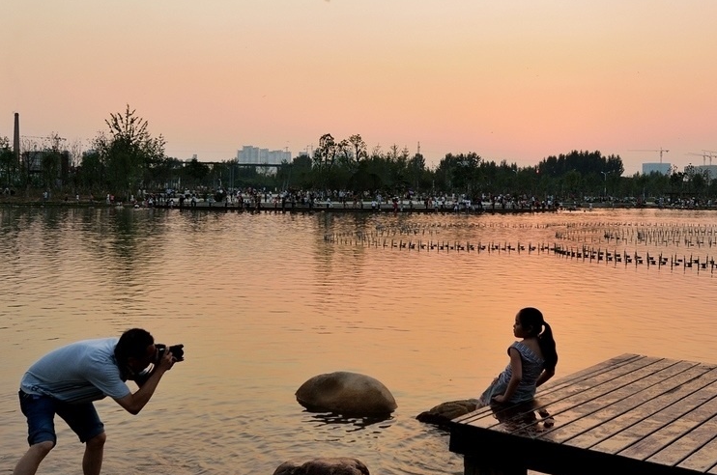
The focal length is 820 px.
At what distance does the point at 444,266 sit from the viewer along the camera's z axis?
34.5 metres

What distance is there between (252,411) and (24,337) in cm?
745

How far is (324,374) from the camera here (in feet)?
41.4

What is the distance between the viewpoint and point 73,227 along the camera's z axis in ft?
180

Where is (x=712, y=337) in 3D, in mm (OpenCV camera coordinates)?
(8047, 2272, 18683)

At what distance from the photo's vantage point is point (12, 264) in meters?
31.0

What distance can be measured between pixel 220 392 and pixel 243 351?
318 cm

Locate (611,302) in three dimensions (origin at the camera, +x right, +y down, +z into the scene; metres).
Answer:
(7.50, 1.94, 24.40)

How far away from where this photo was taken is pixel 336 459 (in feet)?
30.2

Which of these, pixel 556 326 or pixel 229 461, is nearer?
pixel 229 461

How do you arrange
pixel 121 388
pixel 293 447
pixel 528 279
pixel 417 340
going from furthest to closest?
pixel 528 279 > pixel 417 340 > pixel 293 447 > pixel 121 388

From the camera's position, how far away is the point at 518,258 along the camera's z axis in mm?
39963

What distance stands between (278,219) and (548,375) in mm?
66303

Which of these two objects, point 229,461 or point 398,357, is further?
point 398,357

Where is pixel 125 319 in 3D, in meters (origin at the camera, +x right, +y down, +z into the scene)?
(-5.45, 1.91, 19.27)

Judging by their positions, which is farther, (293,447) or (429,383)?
(429,383)

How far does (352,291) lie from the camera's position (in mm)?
25829

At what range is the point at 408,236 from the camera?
176ft

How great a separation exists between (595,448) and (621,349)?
33.9ft

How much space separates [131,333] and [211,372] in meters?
7.35

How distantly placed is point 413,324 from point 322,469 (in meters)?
10.8

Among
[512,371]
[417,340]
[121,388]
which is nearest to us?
[121,388]

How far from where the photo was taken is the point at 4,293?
922 inches
